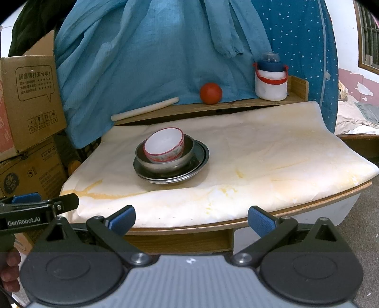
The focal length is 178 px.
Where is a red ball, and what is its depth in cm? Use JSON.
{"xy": [210, 93], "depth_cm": 51.8}
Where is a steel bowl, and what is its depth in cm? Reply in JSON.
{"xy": [165, 165], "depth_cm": 33.1}
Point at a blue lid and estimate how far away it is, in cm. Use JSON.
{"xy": [271, 66], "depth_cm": 45.4}
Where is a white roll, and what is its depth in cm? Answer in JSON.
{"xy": [144, 109], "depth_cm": 54.8}
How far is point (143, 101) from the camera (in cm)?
57.2
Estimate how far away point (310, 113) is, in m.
0.477
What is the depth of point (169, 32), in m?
0.461
